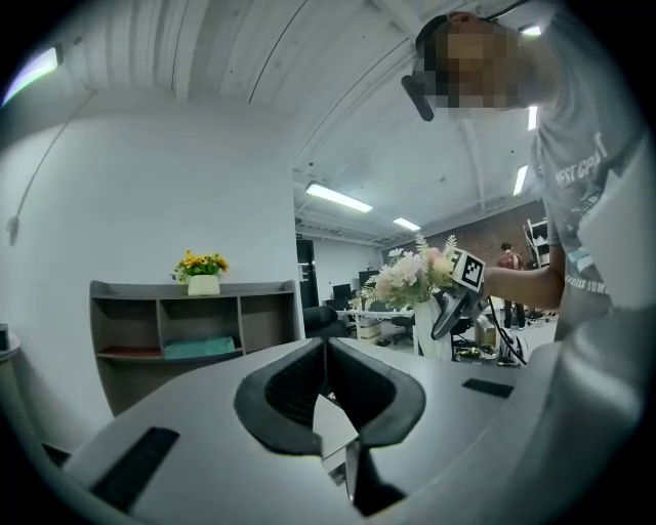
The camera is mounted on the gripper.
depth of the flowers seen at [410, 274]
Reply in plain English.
The distance between the lens and the flowers seen at [410, 274] is 0.245 metres.
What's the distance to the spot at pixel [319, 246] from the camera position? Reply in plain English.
The distance between the camera and the spot at pixel [319, 246] comes out to 3.968 metres.
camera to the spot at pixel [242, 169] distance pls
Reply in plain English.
The depth of the spot at pixel [242, 169] is 0.761 metres.
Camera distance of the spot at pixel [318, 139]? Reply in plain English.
Looking through the camera, the spot at pixel [318, 139] is about 1.420 metres away.
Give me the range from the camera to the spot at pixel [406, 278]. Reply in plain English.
Relative to the camera, the spot at pixel [406, 278] sits at a depth of 0.243 metres.
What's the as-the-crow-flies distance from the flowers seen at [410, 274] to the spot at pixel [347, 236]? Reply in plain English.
Measured point to point, the flowers seen at [410, 274] and the spot at pixel [347, 236] are 4.134 metres apart.
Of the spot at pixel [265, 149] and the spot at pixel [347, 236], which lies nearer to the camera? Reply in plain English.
Looking at the spot at pixel [265, 149] and the spot at pixel [347, 236], what sits nearer the lens is the spot at pixel [265, 149].
